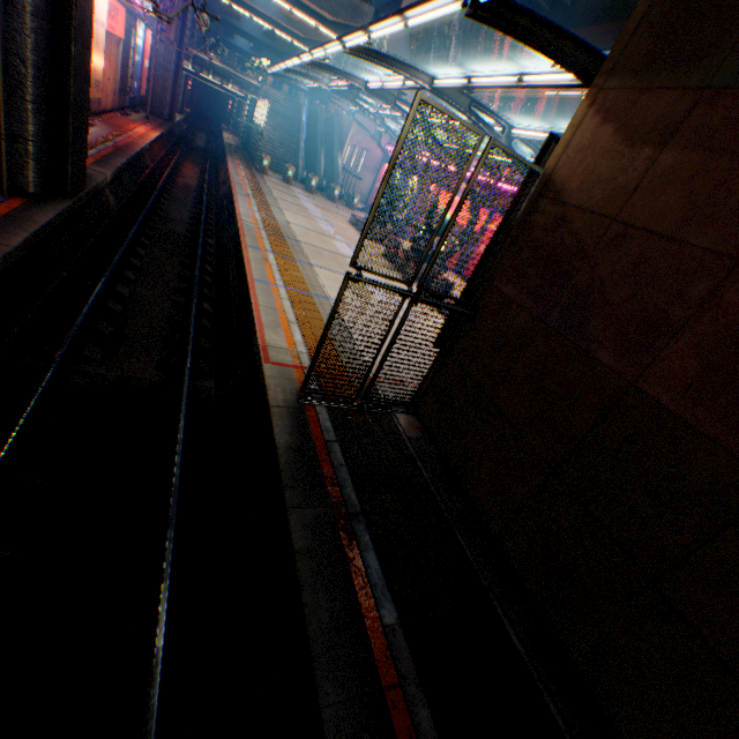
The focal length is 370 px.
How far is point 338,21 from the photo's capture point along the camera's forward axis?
1294 inches

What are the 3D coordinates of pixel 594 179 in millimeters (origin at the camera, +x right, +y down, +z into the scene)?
(3103, -2625, 5105)

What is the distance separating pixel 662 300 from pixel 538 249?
202 centimetres

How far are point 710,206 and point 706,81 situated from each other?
4.95ft

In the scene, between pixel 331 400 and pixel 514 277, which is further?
pixel 331 400

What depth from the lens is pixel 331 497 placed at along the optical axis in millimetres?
5121

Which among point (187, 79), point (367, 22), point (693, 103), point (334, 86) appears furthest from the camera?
point (187, 79)

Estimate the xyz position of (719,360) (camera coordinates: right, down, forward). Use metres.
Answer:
(3.45, -0.09, 3.64)

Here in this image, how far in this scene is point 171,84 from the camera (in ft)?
106

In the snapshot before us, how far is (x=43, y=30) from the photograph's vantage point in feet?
25.5

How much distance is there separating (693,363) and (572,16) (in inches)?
1021

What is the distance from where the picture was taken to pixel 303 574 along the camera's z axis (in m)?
4.06

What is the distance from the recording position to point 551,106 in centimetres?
4894

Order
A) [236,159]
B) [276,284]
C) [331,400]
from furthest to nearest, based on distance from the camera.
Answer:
[236,159], [276,284], [331,400]

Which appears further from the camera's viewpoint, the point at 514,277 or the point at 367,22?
the point at 367,22

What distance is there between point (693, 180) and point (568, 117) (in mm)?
62764

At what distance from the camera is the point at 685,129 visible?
4.22 meters

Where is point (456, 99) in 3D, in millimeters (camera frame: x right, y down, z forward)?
(3014, -9321, 12773)

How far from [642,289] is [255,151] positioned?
116 ft

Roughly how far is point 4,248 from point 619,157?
10332 millimetres

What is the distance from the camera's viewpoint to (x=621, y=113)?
16.1 ft

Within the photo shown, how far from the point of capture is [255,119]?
3572cm

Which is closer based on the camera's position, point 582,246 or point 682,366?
point 682,366
